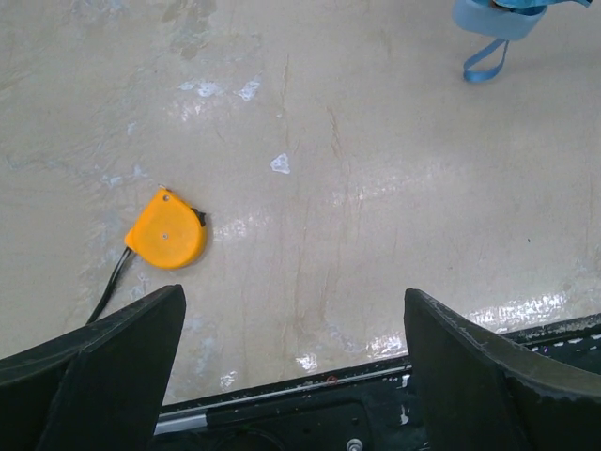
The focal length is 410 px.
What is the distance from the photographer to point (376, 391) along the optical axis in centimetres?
33.5

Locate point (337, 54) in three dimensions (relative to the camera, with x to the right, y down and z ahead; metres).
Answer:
(0.032, -0.146, 0.346)

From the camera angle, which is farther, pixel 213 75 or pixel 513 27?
pixel 213 75

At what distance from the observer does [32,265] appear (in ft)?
1.170

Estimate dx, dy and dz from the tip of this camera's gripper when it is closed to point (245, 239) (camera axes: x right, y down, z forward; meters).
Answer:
(-0.044, -0.013, 0.199)

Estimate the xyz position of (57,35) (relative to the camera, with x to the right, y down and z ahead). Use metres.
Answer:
(-0.213, -0.167, 0.360)

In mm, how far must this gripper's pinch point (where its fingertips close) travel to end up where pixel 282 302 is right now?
200

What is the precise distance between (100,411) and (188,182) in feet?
0.907

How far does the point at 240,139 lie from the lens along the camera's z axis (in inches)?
13.74

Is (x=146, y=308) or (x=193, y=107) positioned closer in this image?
(x=146, y=308)

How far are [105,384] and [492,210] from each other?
0.323 meters

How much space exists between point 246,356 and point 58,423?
280mm

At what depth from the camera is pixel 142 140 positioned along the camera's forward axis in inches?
13.92

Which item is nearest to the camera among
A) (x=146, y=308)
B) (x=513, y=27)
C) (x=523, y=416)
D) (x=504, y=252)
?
(x=523, y=416)

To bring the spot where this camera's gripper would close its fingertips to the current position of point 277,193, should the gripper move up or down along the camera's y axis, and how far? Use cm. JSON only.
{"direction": "up", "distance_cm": 5.3}

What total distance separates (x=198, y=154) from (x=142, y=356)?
262 millimetres

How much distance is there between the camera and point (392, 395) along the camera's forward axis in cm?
33.4

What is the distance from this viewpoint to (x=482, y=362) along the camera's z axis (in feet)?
0.259

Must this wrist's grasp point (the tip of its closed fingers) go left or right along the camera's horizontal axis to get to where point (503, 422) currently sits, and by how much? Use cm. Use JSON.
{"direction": "right", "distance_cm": 3.8}

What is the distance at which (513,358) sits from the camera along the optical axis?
8.1 centimetres

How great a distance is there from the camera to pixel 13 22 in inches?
14.25

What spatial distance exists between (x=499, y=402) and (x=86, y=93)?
39.1 cm

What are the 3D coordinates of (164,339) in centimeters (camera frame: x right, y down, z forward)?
(-4.3, 3.6, 12.9)

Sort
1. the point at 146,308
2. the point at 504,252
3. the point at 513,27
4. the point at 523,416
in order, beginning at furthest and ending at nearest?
the point at 504,252 → the point at 513,27 → the point at 146,308 → the point at 523,416

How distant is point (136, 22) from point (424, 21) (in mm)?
250

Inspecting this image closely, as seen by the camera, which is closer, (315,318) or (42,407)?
(42,407)

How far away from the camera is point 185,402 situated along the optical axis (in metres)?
0.347
